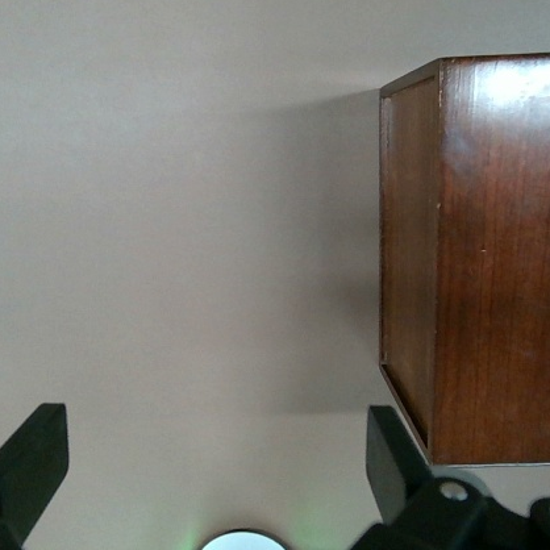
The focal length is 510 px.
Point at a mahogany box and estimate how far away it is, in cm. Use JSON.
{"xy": [524, 162], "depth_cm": 39.4}
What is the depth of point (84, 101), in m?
0.605
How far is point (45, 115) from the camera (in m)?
0.609
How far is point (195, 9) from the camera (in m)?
0.582
